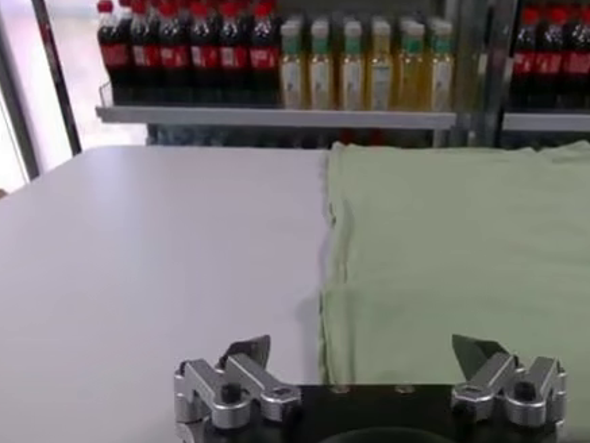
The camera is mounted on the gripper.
- How far away does pixel (304, 146) sit from the point where this was shot?
1. 701 cm 2. 134 cm 3. 404 cm 4. 232 cm
- 2. 134 cm
- How far away does pixel (105, 92) sit from the point where this was shot?
1. 202 cm 2. 119 cm
- 2. 119 cm
- How far away does pixel (178, 3) sit from the point where this was shot?
1. 115 cm 2. 42 cm 3. 190 cm 4. 70 cm
- 1. 115 cm
- How far away does pixel (46, 192) sit from the point where this was shot?
1. 50 cm 2. 28 cm
- 1. 50 cm
- How far away does pixel (178, 177) sit from the point where this was shot?
1. 106 cm 2. 54 cm 3. 211 cm
- 2. 54 cm
